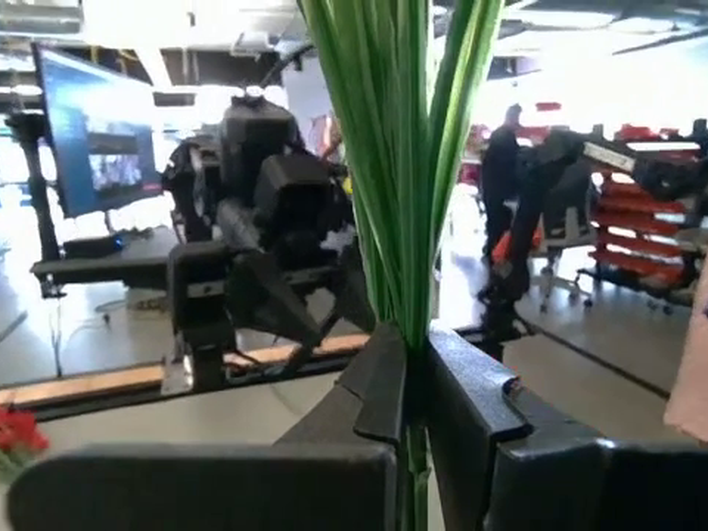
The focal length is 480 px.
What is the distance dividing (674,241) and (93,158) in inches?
146.98

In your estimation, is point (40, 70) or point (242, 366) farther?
point (40, 70)

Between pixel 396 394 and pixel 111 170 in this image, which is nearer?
pixel 396 394

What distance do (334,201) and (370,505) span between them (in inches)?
13.61

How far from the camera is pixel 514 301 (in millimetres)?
1022

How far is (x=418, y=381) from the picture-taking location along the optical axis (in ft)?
0.32

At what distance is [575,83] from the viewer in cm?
541.0

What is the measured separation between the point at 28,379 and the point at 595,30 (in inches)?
246.47

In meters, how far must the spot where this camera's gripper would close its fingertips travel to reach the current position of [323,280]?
0.28

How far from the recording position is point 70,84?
1.27m

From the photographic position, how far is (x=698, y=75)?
489.7 centimetres

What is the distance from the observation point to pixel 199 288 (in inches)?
13.08

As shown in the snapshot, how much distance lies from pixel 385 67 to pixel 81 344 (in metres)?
3.79

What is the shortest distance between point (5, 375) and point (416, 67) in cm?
360.1

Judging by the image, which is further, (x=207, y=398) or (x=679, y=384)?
(x=679, y=384)

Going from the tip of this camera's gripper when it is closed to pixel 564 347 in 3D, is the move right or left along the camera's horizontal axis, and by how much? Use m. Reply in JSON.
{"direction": "right", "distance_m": 1.337}

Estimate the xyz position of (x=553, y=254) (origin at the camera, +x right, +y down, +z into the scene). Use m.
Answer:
(1.501, -0.082, 3.538)

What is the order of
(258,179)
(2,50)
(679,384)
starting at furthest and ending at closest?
(2,50) > (679,384) > (258,179)

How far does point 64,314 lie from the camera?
3.74 m

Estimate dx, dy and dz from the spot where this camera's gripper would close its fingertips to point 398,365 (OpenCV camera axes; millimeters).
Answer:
(-6, -3, -28)

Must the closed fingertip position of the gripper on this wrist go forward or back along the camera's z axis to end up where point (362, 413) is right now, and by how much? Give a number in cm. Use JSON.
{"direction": "back", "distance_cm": 4.4}

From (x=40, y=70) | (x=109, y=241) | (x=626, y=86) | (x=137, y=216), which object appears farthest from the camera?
(x=626, y=86)

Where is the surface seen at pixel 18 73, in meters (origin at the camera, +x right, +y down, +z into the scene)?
(-3.182, -1.827, 4.606)

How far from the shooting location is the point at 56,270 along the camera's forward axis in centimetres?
129.8

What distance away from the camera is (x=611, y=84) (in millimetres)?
5255

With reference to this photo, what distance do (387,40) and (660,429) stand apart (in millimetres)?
2599

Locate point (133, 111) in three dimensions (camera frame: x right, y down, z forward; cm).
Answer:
(-74.9, -52.4, 164.5)
